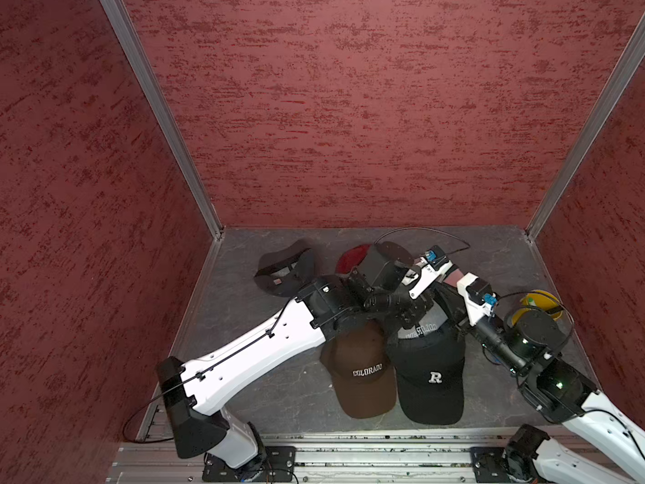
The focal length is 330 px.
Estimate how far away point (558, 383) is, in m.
0.51
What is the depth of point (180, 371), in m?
0.42
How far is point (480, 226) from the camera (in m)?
1.25
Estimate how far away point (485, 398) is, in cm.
85.4
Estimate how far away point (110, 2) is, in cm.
71.3
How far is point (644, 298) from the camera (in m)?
0.79
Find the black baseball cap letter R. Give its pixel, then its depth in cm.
(434, 393), 84.8 cm
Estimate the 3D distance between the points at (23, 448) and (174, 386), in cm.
40.0
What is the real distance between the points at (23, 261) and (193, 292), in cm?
57.5
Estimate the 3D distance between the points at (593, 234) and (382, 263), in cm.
81.9
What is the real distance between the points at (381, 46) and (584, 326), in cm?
96.6
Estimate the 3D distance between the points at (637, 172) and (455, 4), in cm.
58.9
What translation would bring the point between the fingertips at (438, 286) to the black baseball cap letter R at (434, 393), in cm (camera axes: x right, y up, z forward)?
3.6, -29.0, 19.1
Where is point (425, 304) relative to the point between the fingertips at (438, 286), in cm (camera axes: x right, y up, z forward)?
-4.5, -2.4, -9.7
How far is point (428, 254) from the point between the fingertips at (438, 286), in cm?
14.9
